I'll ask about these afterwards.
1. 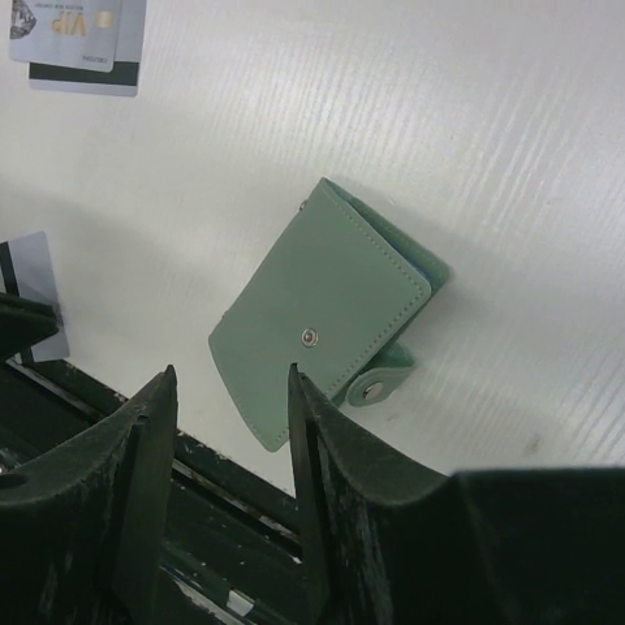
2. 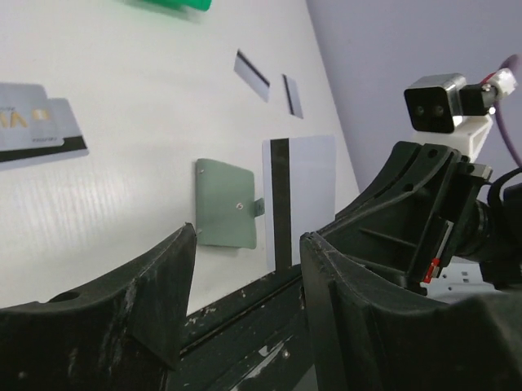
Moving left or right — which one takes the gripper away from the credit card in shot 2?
right
